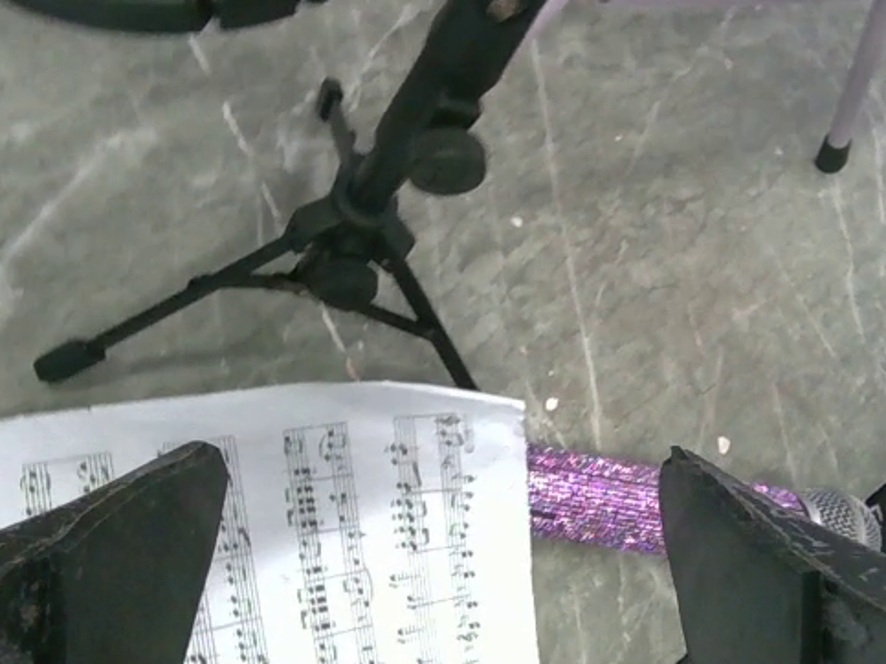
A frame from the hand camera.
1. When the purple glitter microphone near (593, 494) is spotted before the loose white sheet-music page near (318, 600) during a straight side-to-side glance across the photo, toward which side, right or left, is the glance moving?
left
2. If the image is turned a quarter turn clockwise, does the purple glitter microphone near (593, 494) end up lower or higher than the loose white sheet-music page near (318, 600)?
lower
